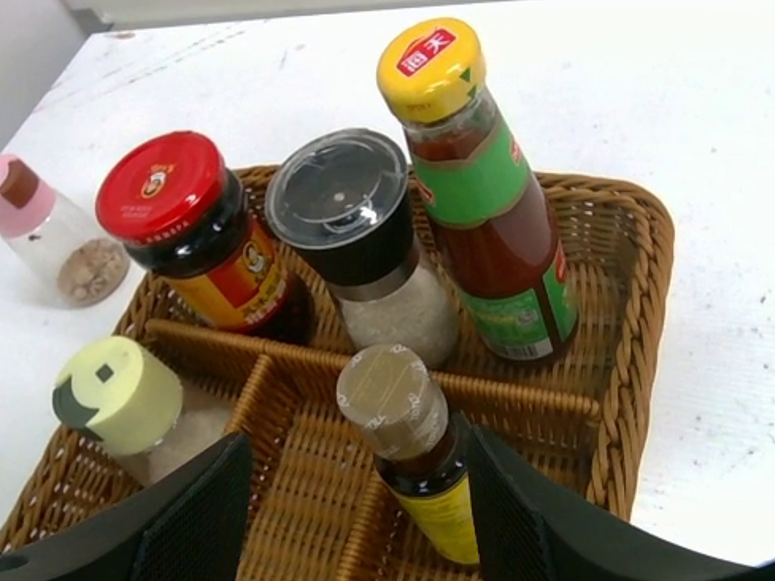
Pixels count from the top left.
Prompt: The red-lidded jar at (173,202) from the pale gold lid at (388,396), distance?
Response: 16.0 centimetres.

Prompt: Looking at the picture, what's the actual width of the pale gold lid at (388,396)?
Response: 2.5 centimetres.

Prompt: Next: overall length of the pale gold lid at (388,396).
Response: 3.6 centimetres.

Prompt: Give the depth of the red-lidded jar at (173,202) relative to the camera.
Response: 28.0 centimetres.

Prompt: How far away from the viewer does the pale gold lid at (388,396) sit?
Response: 18.0 centimetres.

